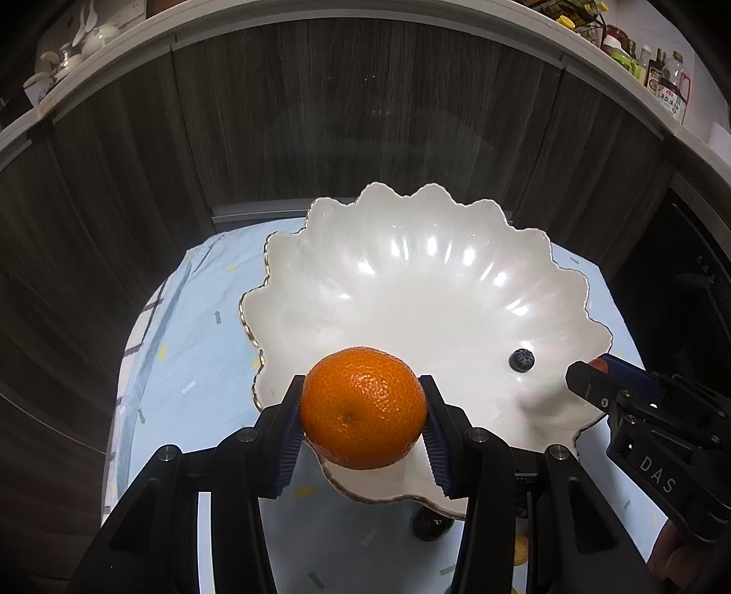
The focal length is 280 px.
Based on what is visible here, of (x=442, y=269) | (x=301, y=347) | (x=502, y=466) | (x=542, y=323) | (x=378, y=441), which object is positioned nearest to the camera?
(x=502, y=466)

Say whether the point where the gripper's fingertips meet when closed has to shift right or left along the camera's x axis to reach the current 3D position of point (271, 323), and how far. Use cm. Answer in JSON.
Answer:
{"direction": "left", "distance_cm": 6.0}

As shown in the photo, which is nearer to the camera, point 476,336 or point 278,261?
point 278,261

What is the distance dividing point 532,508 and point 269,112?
0.473 metres

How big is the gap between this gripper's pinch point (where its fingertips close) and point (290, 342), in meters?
0.081

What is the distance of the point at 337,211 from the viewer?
24.5 cm

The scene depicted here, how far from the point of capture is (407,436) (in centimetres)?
8.7

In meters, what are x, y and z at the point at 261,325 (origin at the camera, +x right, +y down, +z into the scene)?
(-0.064, 0.010, 0.171)

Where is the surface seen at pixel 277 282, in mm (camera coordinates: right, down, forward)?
(-62, -21, 199)

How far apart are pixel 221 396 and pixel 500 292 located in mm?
272

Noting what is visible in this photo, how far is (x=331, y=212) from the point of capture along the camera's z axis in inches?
9.51

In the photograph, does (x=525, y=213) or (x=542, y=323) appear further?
(x=525, y=213)

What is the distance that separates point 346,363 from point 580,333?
218mm

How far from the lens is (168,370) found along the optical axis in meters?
0.198

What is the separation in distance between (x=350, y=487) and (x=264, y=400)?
6.1 centimetres

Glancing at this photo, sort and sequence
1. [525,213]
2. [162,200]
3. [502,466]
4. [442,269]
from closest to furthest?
[502,466] < [442,269] < [162,200] < [525,213]

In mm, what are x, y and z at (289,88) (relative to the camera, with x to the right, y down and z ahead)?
(-101, -311, 294)

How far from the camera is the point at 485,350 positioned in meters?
0.227

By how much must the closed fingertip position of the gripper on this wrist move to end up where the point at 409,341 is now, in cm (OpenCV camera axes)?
(4.0, -0.9, 10.1)

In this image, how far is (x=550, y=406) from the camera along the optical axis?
0.175 metres

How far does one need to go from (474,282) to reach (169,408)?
305 mm

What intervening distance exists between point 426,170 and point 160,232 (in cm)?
53.7

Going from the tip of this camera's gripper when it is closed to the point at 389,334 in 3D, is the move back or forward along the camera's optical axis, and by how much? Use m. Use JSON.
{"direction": "forward", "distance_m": 0.104}

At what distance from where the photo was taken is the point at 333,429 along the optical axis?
85 mm

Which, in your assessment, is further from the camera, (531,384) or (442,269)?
(442,269)

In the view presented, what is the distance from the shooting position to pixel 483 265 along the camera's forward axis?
10.57 inches

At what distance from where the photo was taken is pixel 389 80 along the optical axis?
292 mm
